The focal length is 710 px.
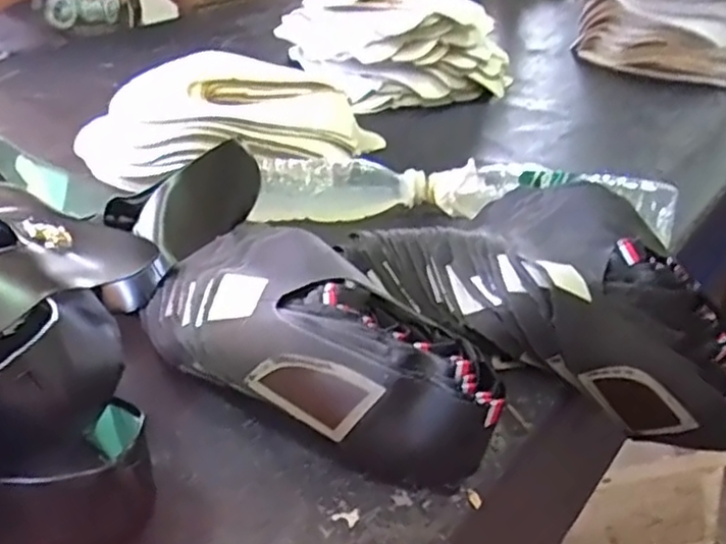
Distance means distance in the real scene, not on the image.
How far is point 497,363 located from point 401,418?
0.446ft

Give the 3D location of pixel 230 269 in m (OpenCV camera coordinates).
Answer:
(-0.097, -0.002, 0.523)

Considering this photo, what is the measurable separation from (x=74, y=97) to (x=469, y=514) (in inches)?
34.38

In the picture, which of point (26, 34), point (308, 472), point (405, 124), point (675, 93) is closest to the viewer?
point (308, 472)

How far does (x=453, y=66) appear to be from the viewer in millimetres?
981

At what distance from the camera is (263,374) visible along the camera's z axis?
0.429m

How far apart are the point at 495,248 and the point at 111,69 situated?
2.669 ft

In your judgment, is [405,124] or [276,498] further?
[405,124]

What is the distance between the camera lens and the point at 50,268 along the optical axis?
0.419m

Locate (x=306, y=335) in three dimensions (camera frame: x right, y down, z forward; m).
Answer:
(-0.034, 0.039, 0.432)

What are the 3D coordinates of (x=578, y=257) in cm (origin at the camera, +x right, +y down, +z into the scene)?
(15.8, -1.1, 52.3)

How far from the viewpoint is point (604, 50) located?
116.7 cm

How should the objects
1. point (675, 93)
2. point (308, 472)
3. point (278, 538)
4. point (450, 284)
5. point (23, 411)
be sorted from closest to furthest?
point (23, 411), point (278, 538), point (308, 472), point (450, 284), point (675, 93)

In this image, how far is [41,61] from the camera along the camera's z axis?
114.2 cm

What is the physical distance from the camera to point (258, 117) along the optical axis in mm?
779

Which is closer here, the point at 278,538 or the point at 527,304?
the point at 278,538

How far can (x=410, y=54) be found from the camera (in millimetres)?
987

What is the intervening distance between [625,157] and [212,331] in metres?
0.596

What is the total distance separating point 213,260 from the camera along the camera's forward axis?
0.552m

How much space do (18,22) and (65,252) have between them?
1.045m

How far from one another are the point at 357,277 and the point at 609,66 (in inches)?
33.27

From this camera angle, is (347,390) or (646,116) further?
(646,116)

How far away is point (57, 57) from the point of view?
1.171 m
